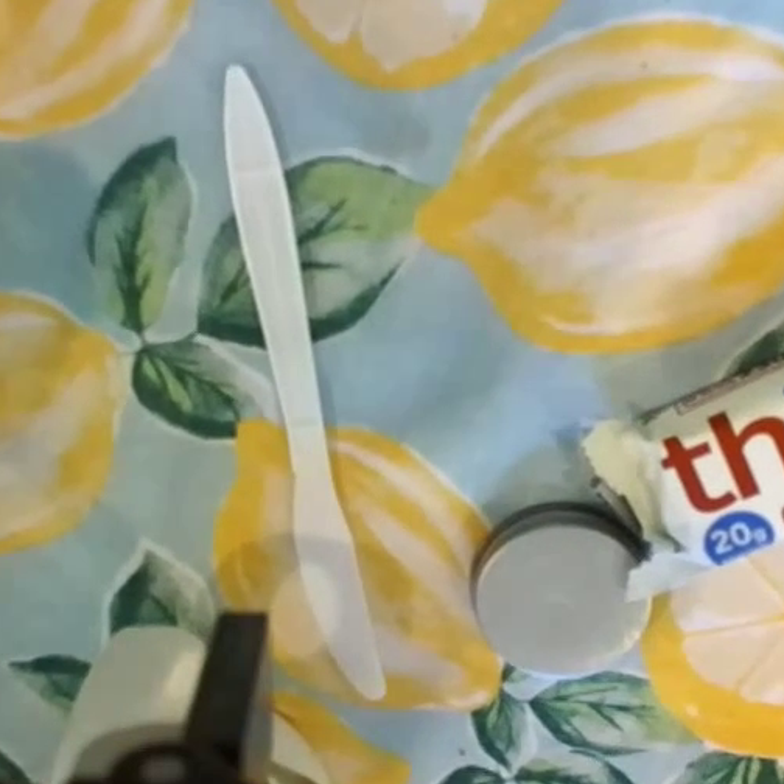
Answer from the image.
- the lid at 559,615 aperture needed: 37 mm
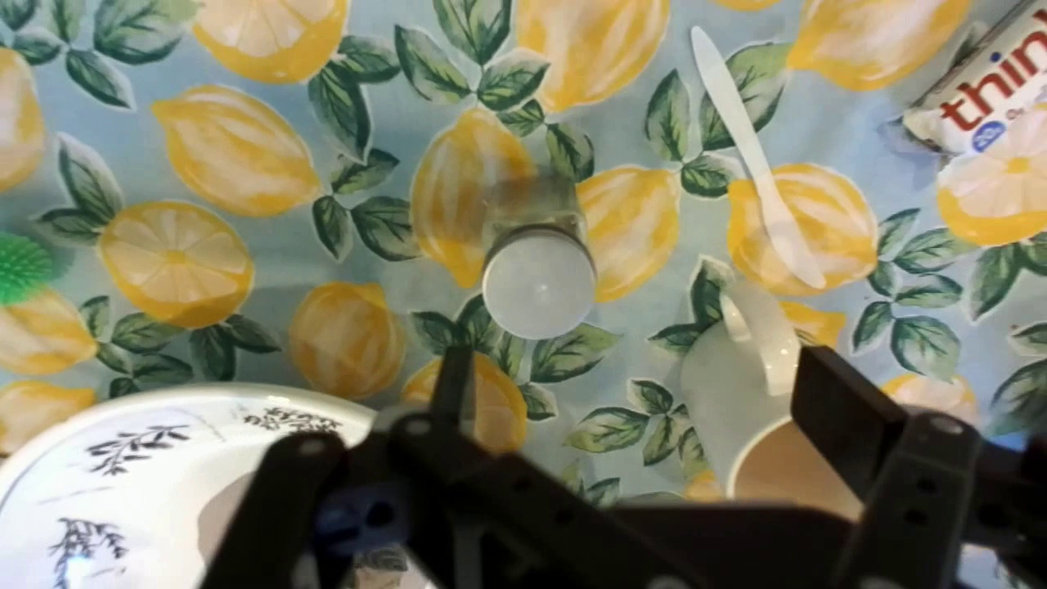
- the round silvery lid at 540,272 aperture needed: 42 mm
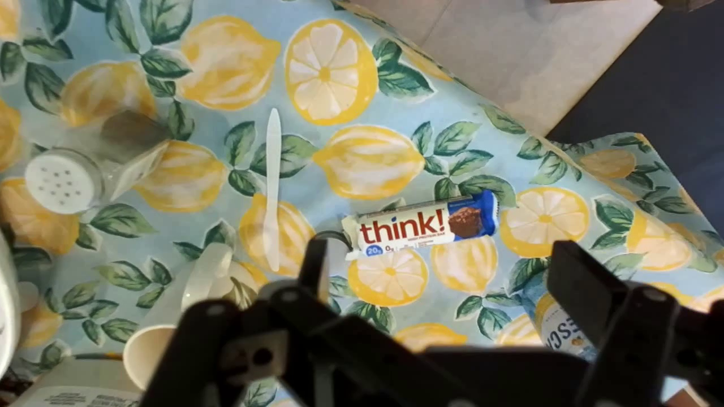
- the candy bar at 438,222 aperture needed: 38 mm
